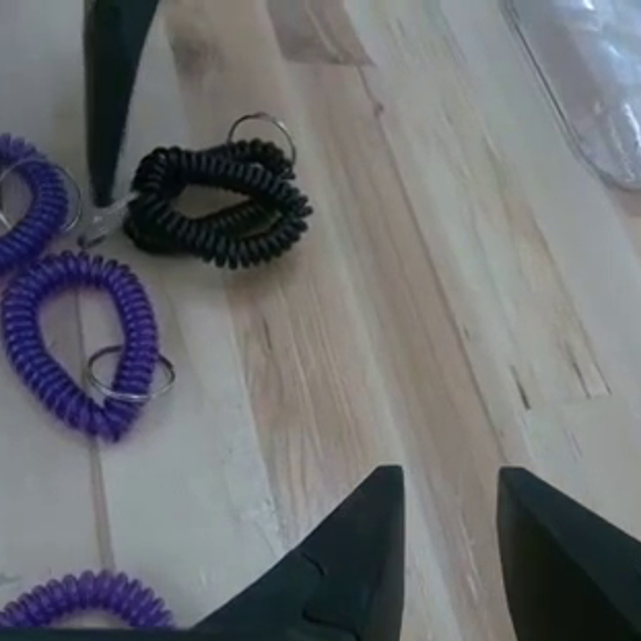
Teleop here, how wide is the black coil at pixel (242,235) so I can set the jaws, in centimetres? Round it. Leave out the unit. 6
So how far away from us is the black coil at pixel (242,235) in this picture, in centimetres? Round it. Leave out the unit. 22
